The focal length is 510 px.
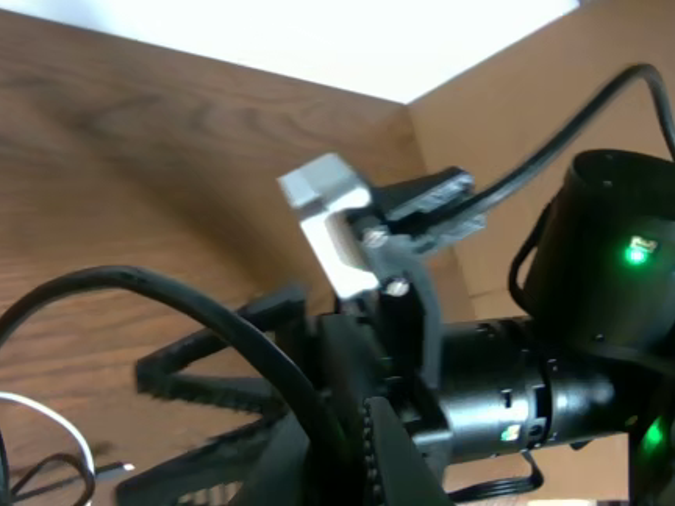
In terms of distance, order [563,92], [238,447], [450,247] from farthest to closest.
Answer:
[450,247], [563,92], [238,447]

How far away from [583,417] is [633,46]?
31.02 inches

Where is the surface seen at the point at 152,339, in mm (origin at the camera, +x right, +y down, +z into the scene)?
(-170, 79, 467)

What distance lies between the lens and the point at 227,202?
23.14 inches

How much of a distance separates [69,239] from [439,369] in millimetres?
369

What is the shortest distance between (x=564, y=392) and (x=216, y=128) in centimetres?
51.4

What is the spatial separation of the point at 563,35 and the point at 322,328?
843 millimetres

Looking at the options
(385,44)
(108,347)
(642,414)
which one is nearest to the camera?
(642,414)

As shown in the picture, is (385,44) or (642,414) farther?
(385,44)

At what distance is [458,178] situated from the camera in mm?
162

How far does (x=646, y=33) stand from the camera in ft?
2.519

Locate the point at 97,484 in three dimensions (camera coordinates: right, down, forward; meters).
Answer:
(-0.187, 0.181, 0.397)

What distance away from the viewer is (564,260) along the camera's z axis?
178 millimetres

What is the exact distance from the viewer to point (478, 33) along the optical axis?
0.812 meters

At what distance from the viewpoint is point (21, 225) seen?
409 mm

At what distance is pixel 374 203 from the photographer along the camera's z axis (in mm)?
156

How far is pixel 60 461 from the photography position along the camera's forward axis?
382 millimetres

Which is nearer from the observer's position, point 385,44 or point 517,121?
point 385,44

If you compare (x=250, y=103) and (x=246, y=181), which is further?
(x=250, y=103)

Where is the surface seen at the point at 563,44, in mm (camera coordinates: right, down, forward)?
(378, -349, 838)

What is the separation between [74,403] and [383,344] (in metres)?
0.322

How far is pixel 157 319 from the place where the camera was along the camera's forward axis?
18.74 inches
